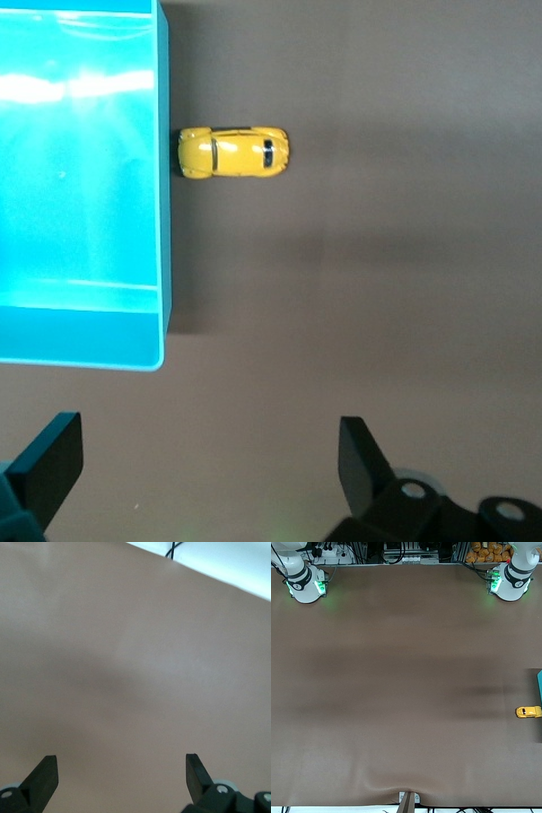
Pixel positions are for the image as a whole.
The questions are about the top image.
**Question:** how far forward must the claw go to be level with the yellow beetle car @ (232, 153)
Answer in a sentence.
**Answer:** Looking down the gripper's axis, the fingertips are behind the yellow beetle car @ (232, 153) by 25.9 cm.

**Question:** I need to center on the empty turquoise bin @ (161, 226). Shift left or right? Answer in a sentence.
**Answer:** With respect to the fingers, the empty turquoise bin @ (161, 226) is located on the left.

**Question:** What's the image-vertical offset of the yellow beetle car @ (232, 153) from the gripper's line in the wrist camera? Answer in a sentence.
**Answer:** To bring the jaws onto the yellow beetle car @ (232, 153) vertically in the wrist view, the gripper should travel 15.4 cm up.

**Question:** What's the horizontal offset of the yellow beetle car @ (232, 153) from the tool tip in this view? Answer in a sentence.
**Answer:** The left/right displacement of the yellow beetle car @ (232, 153) relative to the tool tip is 0.4 cm right.

